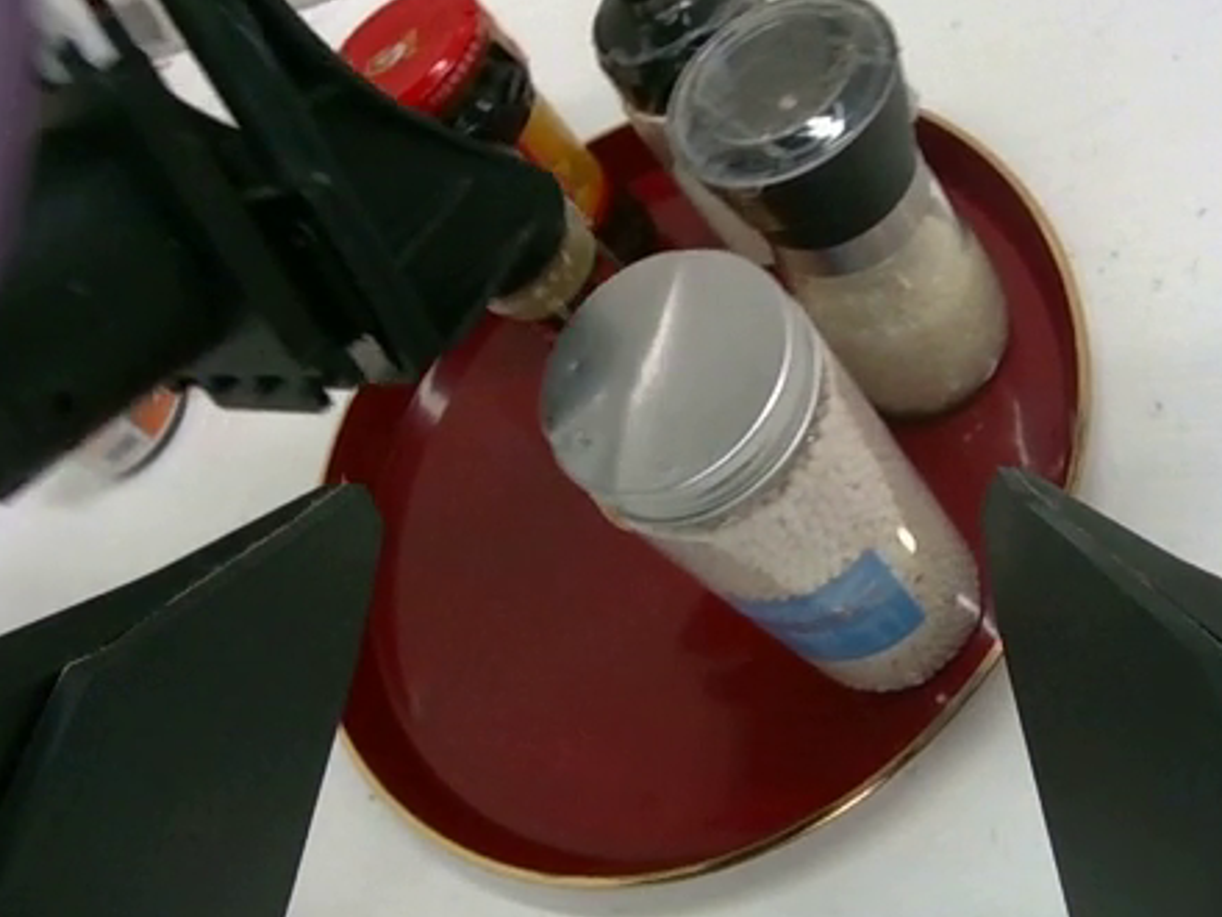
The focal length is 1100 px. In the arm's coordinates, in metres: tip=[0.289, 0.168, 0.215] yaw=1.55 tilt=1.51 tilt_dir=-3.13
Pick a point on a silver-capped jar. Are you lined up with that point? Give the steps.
Silver-capped jar: at (698, 407)
Where the gripper would land if it went straight down: (1029, 817)
Gap right in the image ~ -0.018 m
Gap up in the image ~ 0.046 m
Image right, in the arm's axes = (cos(yaw), sin(yaw)) = (cos(1.55), sin(1.55)) = (0.021, 1.000)
Image up, in the arm's axes = (-sin(yaw), cos(yaw)) = (-1.000, 0.021)
Move = gap right * image right + gap up * image up = -0.018 * (0.021, 1.000) + 0.046 * (-1.000, 0.021) = (-0.046, -0.017) m
Goal = tip + move = (0.289, 0.168) + (-0.046, -0.017) = (0.243, 0.151) m
Distance to move = sqrt((-0.046)**2 + (-0.017)**2) = 0.049 m
Lined up (within 0.02 m)? 0.049 >= 0.02, so no
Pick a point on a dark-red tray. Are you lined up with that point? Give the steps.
Dark-red tray: at (562, 709)
Where the gripper would land if it went straight down: (1029, 817)
Gap right in the image ~ -0.146 m
Gap up in the image ~ 0.050 m
Image right, in the arm's axes = (cos(yaw), sin(yaw)) = (cos(1.55), sin(1.55)) = (0.021, 1.000)
Image up, in the arm's axes = (-sin(yaw), cos(yaw)) = (-1.000, 0.021)
Move = gap right * image right + gap up * image up = -0.146 * (0.021, 1.000) + 0.050 * (-1.000, 0.021) = (-0.053, -0.145) m
Goal = tip + move = (0.289, 0.168) + (-0.053, -0.145) = (0.236, 0.023) m
Distance to move = sqrt((-0.053)**2 + (-0.145)**2) = 0.154 m
Lined up (within 0.02 m)? 0.154 >= 0.02, so no
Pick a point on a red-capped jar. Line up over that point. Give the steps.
Red-capped jar: at (434, 45)
Where the gripper would land if it went straight down: (1029, 817)
Gap right in the image ~ -0.116 m
Gap up in the image ~ 0.219 m
Image right, in the arm's axes = (cos(yaw), sin(yaw)) = (cos(1.55), sin(1.55)) = (0.021, 1.000)
Image up, in the arm's axes = (-sin(yaw), cos(yaw)) = (-1.000, 0.021)
Move = gap right * image right + gap up * image up = -0.116 * (0.021, 1.000) + 0.219 * (-1.000, 0.021) = (-0.221, -0.111) m
Goal = tip + move = (0.289, 0.168) + (-0.221, -0.111) = (0.068, 0.057) m
Distance to move = sqrt((-0.221)**2 + (-0.111)**2) = 0.247 m
Lined up before moving (within 0.02 m)? 0.247 >= 0.02, so no
